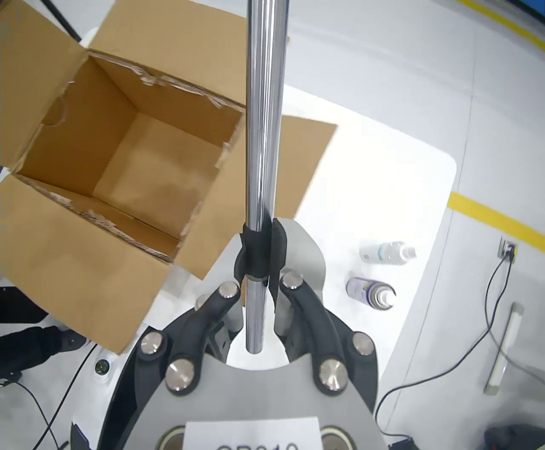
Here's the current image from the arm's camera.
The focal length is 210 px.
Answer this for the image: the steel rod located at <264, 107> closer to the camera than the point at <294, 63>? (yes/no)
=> Yes
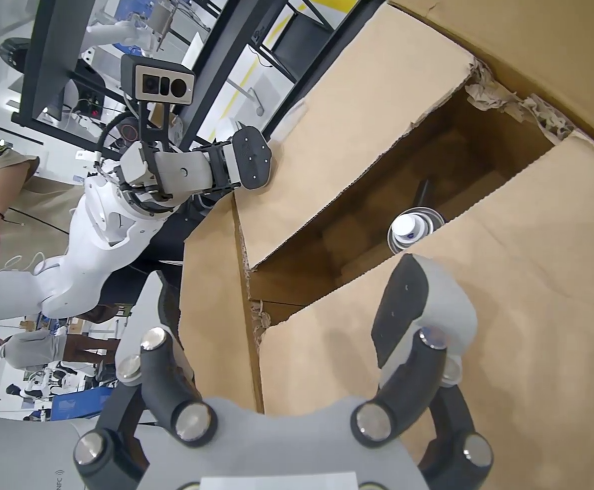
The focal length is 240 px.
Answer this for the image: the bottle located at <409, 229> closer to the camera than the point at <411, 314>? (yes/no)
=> No
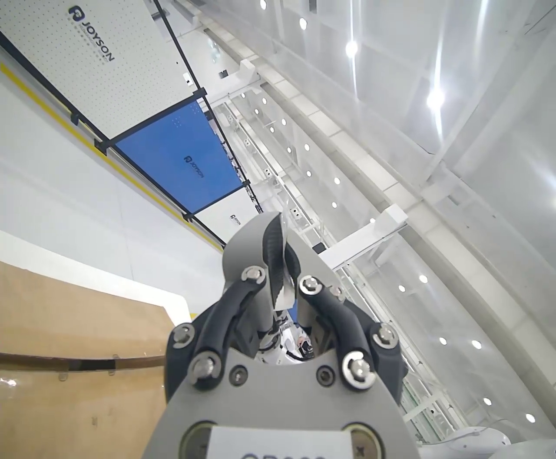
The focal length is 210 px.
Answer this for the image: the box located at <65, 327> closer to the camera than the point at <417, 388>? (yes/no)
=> Yes
